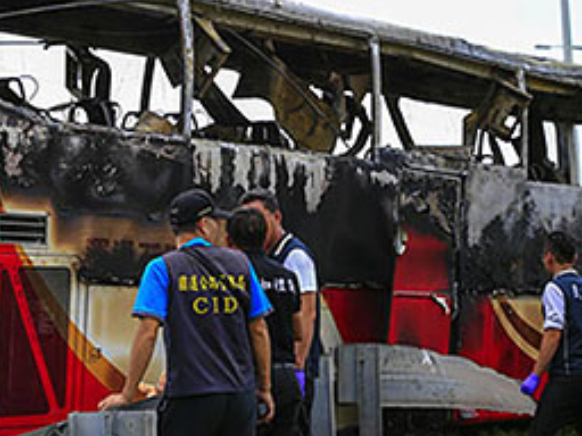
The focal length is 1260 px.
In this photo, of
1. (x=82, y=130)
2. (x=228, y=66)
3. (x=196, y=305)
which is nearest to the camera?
(x=196, y=305)

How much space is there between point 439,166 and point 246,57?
1.94 metres

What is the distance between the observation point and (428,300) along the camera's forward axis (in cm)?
937

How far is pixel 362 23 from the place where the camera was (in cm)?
918

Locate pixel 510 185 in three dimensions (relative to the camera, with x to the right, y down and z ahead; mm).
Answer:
(1748, -263, 10278)

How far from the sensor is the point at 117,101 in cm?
792

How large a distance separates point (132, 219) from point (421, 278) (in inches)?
111

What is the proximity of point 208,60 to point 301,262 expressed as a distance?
6.37 ft

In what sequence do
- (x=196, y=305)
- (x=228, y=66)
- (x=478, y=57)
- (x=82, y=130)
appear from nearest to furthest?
(x=196, y=305)
(x=82, y=130)
(x=228, y=66)
(x=478, y=57)

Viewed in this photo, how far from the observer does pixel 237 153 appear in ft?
26.4

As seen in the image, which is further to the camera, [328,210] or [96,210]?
[328,210]

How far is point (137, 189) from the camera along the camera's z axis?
7.31 meters

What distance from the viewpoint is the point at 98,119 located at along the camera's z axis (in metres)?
7.71

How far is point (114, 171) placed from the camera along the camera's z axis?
719 cm

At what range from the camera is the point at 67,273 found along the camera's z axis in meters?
6.92

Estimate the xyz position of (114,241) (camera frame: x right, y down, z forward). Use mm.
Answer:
(-1017, 138, 7205)

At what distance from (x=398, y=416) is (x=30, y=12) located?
429 cm

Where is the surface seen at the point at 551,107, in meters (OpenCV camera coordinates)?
(2.25, -0.96, 11.19)

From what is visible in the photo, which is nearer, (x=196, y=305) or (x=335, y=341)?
(x=196, y=305)

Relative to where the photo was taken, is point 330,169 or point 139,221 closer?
point 139,221

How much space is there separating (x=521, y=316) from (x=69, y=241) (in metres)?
4.70

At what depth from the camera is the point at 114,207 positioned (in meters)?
7.20

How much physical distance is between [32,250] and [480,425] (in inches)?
205
